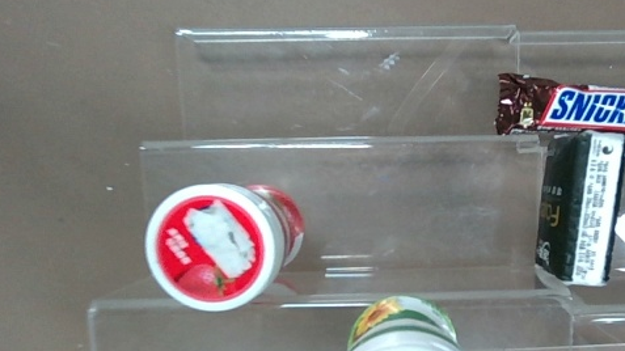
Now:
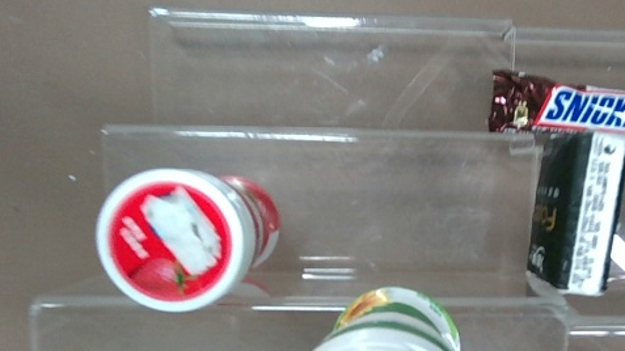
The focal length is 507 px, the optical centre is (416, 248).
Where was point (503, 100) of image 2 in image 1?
[509, 101]
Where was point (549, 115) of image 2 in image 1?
[553, 115]
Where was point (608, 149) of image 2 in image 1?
[606, 150]
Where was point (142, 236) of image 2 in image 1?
[185, 245]
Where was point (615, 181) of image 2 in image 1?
[613, 179]
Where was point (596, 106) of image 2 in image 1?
[599, 105]
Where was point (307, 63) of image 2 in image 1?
[322, 73]
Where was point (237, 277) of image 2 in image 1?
[270, 278]
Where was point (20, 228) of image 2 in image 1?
[64, 237]
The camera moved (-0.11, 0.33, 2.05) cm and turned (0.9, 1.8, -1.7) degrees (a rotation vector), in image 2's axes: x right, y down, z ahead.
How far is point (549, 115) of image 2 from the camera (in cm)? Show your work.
In image 1: (553, 115)
Lens distortion: small
Corrected for the turn = (553, 115) rotated by (-0.9, -1.8, 1.7) degrees = (539, 128)
Disparity in y = 128 - 115 = 13 px
Pixels from centre = 128 - 248 = -120 px
Depth = (focal length * move down - pixels from centre * move ahead) / disparity = (507 * 0.33 - (-120) * 2.05) / 13 = (167.31 - (-246)) / 13 = 413.31 / 13 = 31.8 cm
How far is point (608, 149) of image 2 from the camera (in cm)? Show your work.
In image 1: (606, 150)
Lens distortion: small
Corrected for the turn = (606, 150) rotated by (-0.9, -1.8, 1.7) degrees = (590, 165)
Disparity in x = 590 - 608 = -18 px
Pixels from centre = 590 - 416 = 174 px
Depth = (focal length * move right - pixels from centre * move ahead) / disparity = (507 * (-0.11) - 174 * 2.05) / (-18) = (-55.77 - 356.7) / (-18) = -412.47 / (-18) = 22.9 cm
